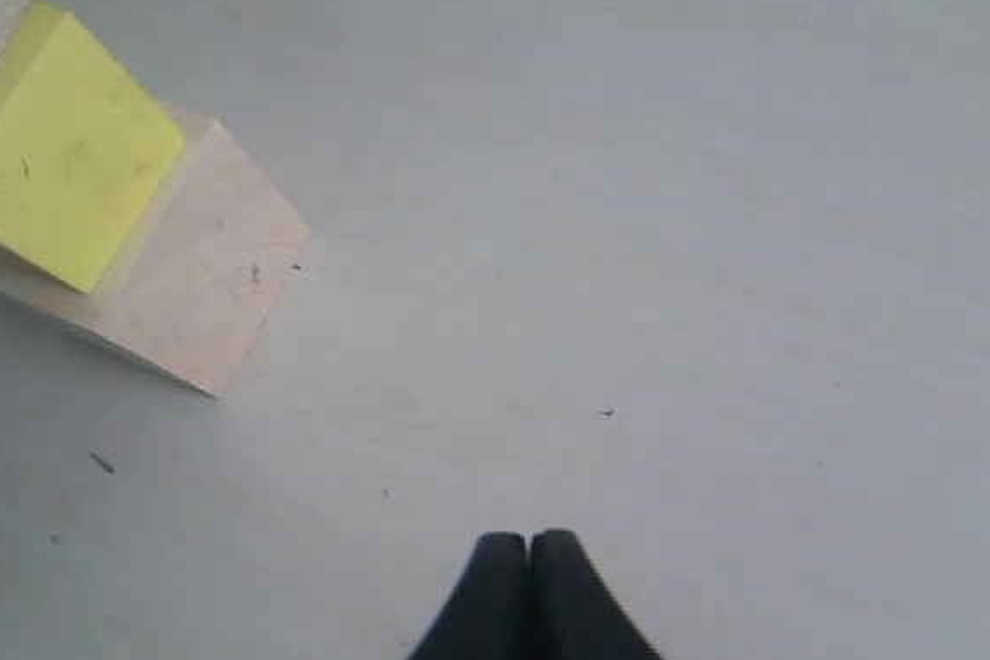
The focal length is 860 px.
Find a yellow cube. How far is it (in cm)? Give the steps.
Pixel: (70, 147)
Endpoints: (0, 244), (115, 61)
Size in the image = sqrt((115 - 0)**2 + (244 - 61)**2) = 216 px
Real size ~ 6.0 cm
Depth = focal length * real size / size in the image = 860 * 6.0 / 216 = 23.9 cm
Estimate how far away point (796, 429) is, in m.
0.295
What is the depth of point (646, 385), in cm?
30.9
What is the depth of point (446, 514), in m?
0.307
